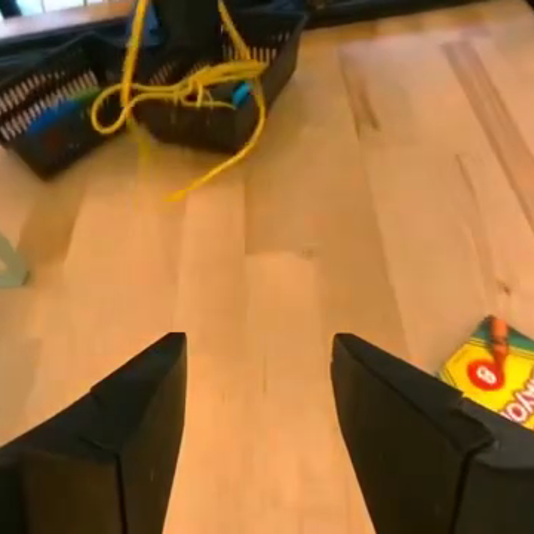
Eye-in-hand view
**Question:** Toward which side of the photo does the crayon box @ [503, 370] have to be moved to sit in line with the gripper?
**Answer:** left

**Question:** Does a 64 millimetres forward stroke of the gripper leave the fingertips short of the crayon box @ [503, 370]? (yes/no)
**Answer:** Yes

